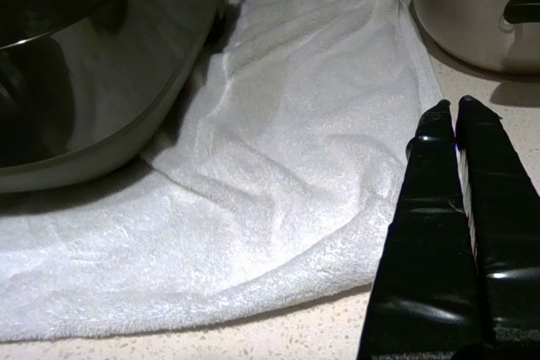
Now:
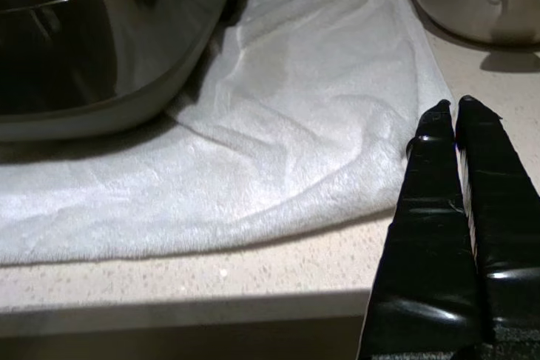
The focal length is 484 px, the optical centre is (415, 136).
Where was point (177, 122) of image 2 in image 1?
[153, 168]
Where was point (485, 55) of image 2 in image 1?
[495, 86]
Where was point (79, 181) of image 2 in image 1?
[38, 240]
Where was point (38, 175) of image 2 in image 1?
out of view
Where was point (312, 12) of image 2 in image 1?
[307, 35]
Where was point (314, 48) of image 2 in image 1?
[308, 77]
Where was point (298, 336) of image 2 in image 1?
out of view
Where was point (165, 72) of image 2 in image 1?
[136, 116]
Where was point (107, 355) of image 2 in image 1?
out of view
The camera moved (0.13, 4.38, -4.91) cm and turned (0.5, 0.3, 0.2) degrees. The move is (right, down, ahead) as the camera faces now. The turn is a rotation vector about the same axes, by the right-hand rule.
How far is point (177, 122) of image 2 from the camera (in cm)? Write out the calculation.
In image 1: (153, 168)
Lens distortion: small
Without the rotation = (153, 168) rotated by (-0.5, -0.3, -0.2) degrees = (150, 173)
Parallax in y = 173 − 122 = 51 px
Pixels from centre = 173 − 136 = 37 px
Depth = (focal length × move down − pixels from centre × move ahead) ÷ parallax = (484 × 4.38 − 37 × (-4.91)) ÷ 51 = (2119.92 − (-181.67)) ÷ 51 = 2301.59 ÷ 51 = 45.1 cm
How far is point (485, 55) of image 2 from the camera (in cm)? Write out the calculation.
In image 1: (495, 86)
Lens distortion: small
Without the rotation = (495, 86) rotated by (-0.5, -0.3, -0.2) degrees = (492, 90)
Parallax in y = 90 − 55 = 35 px
Pixels from centre = 90 − 136 = -46 px
Depth = (focal length × move down − pixels from centre × move ahead) ÷ parallax = (484 × 4.38 − (-46) × (-4.91)) ÷ 35 = (2119.92 − 225.86) ÷ 35 = 1894.06 ÷ 35 = 54.1 cm
